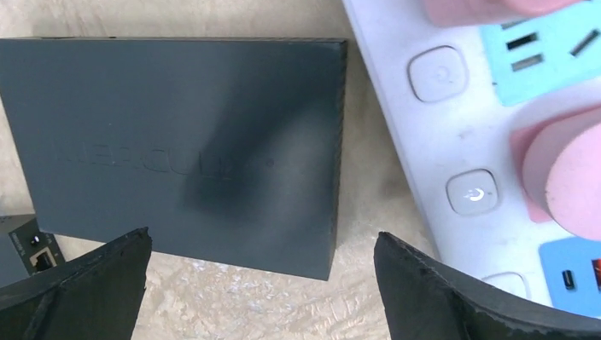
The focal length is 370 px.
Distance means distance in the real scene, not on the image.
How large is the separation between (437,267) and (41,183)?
0.186 meters

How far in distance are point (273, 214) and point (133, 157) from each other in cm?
6.7

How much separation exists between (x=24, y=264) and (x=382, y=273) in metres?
0.207

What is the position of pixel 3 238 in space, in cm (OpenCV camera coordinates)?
(-17.2, 3.9, 20.1)

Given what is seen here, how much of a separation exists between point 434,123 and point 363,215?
0.064m

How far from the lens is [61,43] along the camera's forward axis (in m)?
0.146

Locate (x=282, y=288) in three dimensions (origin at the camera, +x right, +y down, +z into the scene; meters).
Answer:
(-0.010, 0.065, 0.199)

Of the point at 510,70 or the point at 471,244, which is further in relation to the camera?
the point at 471,244

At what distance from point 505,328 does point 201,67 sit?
0.122m

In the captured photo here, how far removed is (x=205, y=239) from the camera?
6.57 inches

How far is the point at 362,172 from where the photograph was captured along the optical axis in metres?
0.165

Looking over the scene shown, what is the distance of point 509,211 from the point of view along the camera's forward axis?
0.412 ft

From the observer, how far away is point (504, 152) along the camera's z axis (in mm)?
119

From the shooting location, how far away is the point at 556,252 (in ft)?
0.417

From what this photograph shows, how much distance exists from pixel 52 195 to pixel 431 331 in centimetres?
18.3

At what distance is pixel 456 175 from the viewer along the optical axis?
0.125 meters

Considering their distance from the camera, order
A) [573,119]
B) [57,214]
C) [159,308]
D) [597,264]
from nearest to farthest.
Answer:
[573,119] → [597,264] → [57,214] → [159,308]

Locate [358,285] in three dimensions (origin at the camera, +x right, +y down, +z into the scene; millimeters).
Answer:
(30, 59, 187)

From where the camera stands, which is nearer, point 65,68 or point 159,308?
point 65,68

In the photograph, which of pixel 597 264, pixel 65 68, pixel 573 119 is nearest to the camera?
pixel 573 119

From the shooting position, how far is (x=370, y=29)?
0.115 m

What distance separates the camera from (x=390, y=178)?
0.163 metres

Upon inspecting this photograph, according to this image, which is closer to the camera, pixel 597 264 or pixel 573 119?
pixel 573 119
